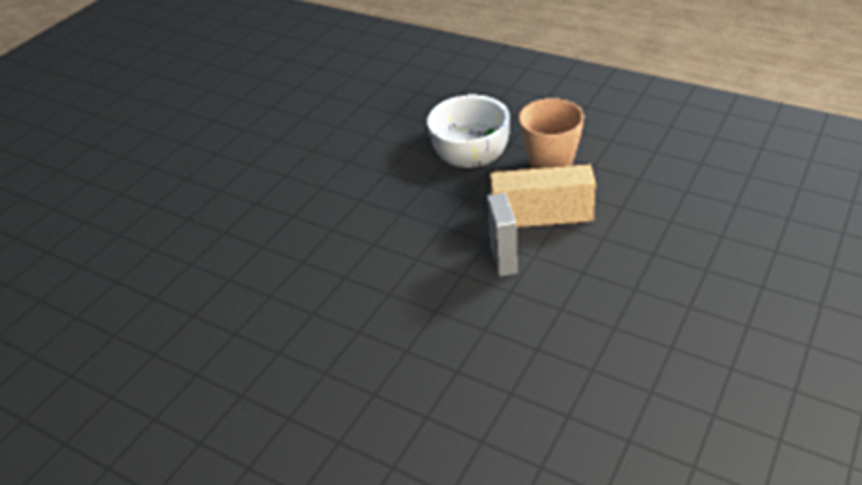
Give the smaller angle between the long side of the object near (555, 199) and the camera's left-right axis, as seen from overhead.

~1 deg

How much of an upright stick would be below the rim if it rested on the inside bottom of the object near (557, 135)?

~7 cm

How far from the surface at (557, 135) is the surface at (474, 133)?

~16 cm

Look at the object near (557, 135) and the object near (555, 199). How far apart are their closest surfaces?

~3 cm

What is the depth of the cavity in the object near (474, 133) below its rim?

~4 cm

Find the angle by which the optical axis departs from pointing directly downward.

~47 deg

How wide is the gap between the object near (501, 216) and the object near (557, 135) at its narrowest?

~11 cm

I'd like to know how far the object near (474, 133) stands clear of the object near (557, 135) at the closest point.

~3 cm

